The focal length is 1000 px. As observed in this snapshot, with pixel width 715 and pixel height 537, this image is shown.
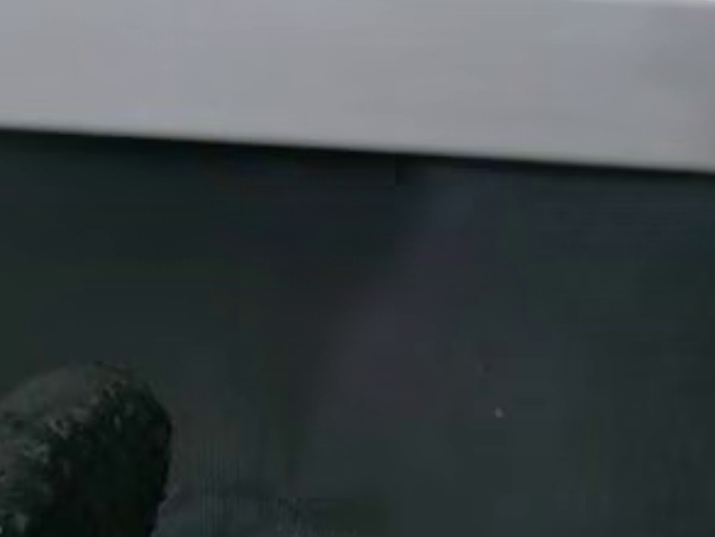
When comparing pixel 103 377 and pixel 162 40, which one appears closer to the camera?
pixel 103 377

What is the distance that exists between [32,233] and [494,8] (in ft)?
0.27

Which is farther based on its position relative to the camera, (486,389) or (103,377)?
(486,389)

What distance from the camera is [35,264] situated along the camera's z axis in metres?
0.16

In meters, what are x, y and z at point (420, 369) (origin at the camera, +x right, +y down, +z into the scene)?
(0.009, 0.014, 0.140)

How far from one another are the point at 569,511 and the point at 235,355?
52 millimetres

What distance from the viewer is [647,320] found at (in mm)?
142

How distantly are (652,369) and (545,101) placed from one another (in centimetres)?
4.7

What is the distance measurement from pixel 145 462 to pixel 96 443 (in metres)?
0.01

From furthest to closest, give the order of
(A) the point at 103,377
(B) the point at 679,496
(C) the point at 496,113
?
(C) the point at 496,113, (B) the point at 679,496, (A) the point at 103,377

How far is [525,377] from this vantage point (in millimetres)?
138

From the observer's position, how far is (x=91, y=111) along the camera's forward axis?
6.74 inches

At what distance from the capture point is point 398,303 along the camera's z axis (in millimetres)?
149

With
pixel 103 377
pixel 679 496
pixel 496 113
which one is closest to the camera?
pixel 103 377

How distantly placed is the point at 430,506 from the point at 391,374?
23mm

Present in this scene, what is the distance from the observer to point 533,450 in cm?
12.9

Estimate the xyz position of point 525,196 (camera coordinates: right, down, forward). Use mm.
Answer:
(27, -12, 160)

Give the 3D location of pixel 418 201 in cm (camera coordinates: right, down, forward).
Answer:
(1.0, -1.1, 16.2)

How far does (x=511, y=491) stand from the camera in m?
0.12

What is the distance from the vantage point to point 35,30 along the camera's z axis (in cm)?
16.5

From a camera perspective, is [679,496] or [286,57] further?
[286,57]

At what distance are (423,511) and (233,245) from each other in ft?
0.19

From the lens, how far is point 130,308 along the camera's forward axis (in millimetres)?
151
